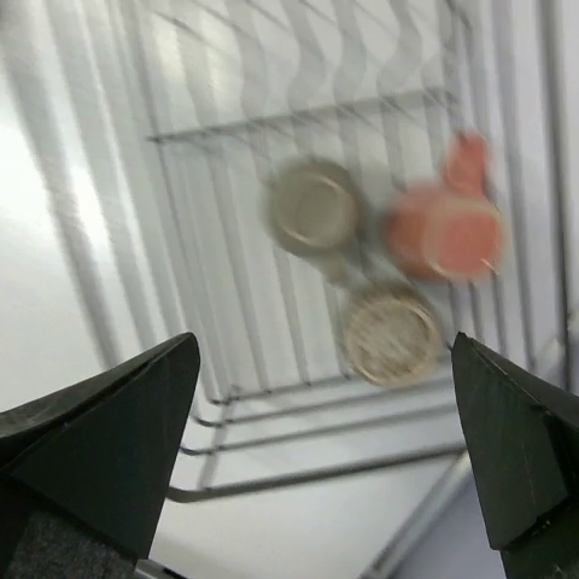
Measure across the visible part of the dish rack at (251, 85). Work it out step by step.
Real size ≈ 29.9 cm
Opposite edges: (168, 250), (562, 184)
Size in the image = √((562 − 168)² + (250 − 184)²) = 399 px
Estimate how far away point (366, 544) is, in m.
0.415
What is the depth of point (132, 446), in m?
0.104
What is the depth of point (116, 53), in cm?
31.6
